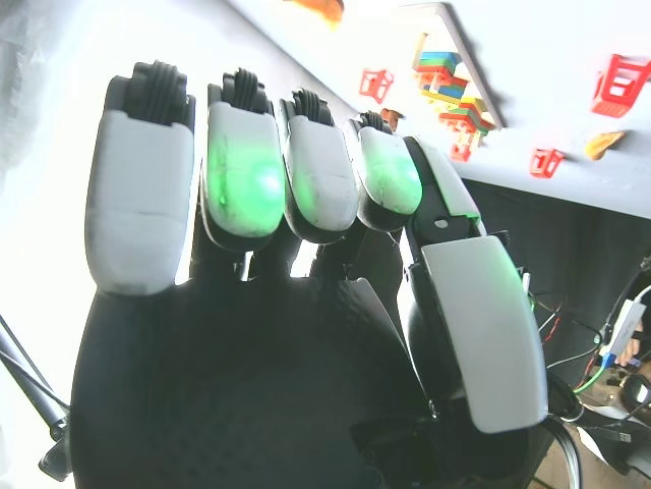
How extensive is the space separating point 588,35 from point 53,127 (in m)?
0.520

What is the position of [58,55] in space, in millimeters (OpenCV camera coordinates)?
(-278, -204, 314)

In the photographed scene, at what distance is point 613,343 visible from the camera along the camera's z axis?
472 mm

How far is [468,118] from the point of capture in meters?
0.441

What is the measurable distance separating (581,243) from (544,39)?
62.7cm

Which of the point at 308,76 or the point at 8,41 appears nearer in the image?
the point at 8,41

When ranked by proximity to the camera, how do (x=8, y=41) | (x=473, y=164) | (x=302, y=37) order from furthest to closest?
(x=473, y=164) > (x=302, y=37) > (x=8, y=41)

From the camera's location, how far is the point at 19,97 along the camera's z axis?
30.2 cm

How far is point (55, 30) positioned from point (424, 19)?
36.9cm

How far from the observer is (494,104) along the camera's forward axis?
43.5 centimetres

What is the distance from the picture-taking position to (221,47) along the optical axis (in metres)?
0.428

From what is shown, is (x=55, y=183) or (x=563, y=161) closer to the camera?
(x=55, y=183)

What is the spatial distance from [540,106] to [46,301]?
2.109 feet

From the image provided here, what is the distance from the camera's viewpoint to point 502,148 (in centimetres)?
56.5

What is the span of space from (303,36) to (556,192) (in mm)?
604

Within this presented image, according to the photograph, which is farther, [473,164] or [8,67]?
[473,164]

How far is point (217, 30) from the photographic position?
1.375 ft

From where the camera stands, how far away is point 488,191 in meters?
0.800

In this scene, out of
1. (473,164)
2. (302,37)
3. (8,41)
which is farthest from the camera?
(473,164)

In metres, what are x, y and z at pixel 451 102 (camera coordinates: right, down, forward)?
(0.156, -0.192, 0.403)

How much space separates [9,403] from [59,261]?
18.6 centimetres

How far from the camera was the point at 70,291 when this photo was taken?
0.375 m

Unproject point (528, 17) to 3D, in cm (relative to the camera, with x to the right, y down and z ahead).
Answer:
(17.4, -20.5, 26.8)
